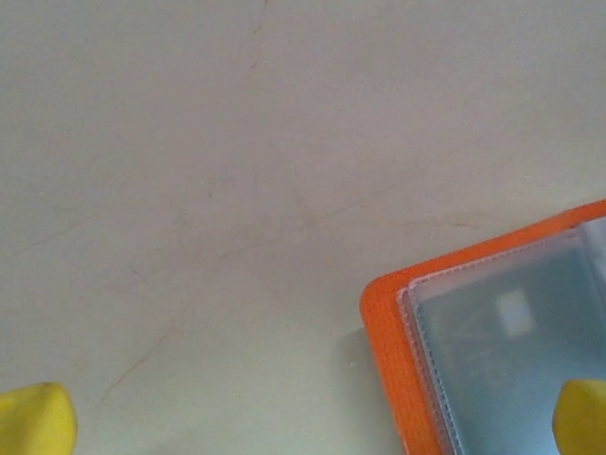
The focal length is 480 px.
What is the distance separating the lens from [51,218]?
0.14 m

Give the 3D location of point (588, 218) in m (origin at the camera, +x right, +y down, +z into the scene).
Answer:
(0.084, -0.003, 0.139)

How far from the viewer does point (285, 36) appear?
0.489 feet

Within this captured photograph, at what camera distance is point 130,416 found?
137 millimetres

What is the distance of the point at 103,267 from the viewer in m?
0.14

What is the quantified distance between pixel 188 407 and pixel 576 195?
132 mm

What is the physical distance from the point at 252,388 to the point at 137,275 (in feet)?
0.15

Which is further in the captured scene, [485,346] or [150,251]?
[150,251]

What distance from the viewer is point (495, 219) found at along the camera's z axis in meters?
0.14

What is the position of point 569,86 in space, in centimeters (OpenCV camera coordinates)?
(8.3, -4.4, 14.9)

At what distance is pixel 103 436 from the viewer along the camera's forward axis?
13.6 cm

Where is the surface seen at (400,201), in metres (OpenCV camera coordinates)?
(0.029, -0.008, 0.144)

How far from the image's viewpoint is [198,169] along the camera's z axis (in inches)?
5.68

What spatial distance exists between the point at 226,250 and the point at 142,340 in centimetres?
3.6

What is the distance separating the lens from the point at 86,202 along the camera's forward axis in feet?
0.47

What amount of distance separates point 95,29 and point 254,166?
2.60 inches

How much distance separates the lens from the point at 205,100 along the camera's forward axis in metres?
0.15

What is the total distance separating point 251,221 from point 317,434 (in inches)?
2.53

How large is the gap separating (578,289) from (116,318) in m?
0.13

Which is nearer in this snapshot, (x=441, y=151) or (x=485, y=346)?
(x=485, y=346)

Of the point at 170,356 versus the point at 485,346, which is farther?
the point at 170,356
